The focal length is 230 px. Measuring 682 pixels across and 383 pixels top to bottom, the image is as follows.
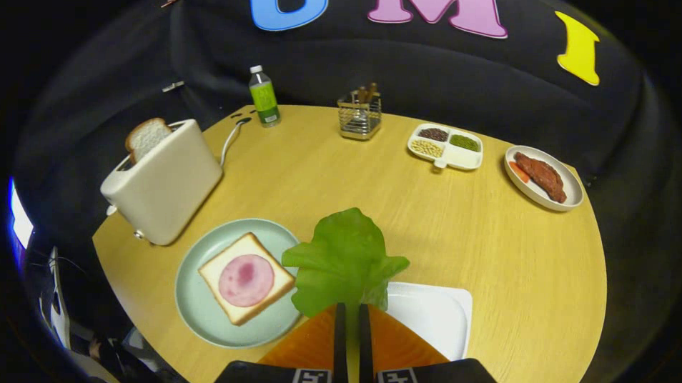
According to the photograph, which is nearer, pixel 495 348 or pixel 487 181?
pixel 495 348

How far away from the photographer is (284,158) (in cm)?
49.6

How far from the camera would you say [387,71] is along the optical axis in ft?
1.815

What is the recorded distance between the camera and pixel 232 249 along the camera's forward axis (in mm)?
286

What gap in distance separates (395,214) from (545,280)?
0.260 metres

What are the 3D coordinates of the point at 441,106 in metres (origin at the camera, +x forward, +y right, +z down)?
(0.561, 0.266, -0.275)

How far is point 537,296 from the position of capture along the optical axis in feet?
0.640

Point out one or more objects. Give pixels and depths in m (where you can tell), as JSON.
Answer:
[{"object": "white cord", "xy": [224, 153]}, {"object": "white tray", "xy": [439, 316], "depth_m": 0.207}, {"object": "pale green plate", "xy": [206, 293], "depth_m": 0.253}, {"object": "round wooden table", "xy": [507, 271], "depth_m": 0.236}]

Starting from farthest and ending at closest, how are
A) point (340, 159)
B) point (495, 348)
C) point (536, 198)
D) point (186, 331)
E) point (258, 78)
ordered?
1. point (258, 78)
2. point (340, 159)
3. point (536, 198)
4. point (186, 331)
5. point (495, 348)

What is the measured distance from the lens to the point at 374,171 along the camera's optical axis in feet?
1.399

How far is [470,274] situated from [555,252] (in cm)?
16.9

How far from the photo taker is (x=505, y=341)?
0.538 feet

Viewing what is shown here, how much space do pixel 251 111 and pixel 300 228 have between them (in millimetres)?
656

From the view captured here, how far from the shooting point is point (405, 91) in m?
0.578

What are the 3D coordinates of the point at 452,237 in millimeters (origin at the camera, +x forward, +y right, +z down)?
(296, 155, 71)

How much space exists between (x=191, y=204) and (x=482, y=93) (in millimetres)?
712

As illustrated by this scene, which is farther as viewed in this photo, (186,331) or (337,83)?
(337,83)

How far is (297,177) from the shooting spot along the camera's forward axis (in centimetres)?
43.9
